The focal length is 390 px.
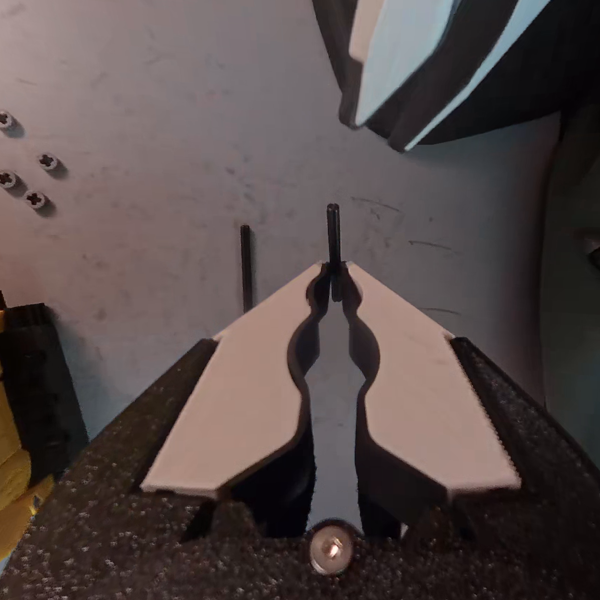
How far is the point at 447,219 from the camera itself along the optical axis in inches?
8.67

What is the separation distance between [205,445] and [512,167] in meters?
0.244

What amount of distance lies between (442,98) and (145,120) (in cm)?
13.6

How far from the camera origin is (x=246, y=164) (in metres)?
0.196

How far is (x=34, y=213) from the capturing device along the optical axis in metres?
0.178

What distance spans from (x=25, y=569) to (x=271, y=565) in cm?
3.5

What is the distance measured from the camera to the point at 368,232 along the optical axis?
0.210m

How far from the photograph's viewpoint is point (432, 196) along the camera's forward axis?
0.714 ft

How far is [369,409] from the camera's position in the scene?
75 millimetres

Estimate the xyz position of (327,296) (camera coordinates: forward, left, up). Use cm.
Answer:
(13.7, -1.2, 0.1)

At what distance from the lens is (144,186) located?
0.187m

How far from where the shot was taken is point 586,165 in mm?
197

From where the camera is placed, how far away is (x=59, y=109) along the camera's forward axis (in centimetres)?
17.9

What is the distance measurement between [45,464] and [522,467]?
0.167 meters

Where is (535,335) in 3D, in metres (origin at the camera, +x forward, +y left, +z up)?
(0.236, -0.157, -0.023)

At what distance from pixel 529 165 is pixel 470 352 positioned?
0.205m

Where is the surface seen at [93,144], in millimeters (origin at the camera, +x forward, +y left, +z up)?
(182, 87, 68)
